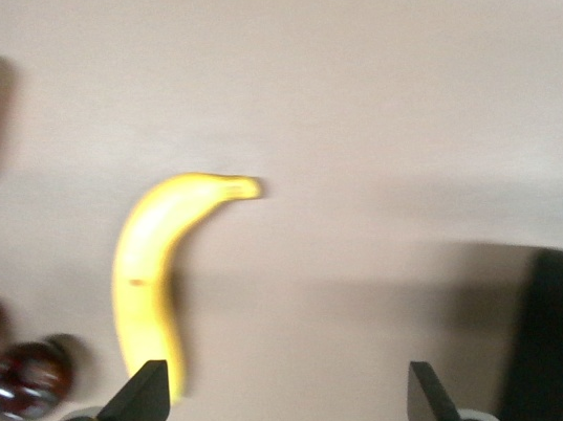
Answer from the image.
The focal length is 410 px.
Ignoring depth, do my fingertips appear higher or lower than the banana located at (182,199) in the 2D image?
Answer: Lower.
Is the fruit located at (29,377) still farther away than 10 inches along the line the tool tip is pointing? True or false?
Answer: False.
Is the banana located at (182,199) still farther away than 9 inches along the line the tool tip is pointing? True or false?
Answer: False.
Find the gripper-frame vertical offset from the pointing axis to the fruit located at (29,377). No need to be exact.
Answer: 0.06 metres down.
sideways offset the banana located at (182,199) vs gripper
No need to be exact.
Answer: 0.08 metres left.
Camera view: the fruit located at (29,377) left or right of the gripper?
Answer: Left.
